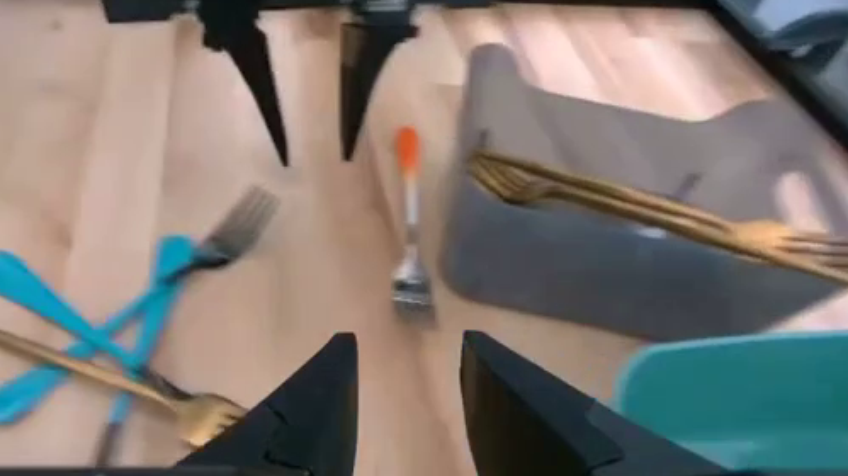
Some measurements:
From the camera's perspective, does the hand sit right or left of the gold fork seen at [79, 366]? right
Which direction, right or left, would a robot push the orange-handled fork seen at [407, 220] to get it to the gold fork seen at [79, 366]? left
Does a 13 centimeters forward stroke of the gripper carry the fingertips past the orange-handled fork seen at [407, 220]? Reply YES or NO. NO
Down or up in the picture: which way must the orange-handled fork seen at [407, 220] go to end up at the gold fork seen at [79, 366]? down
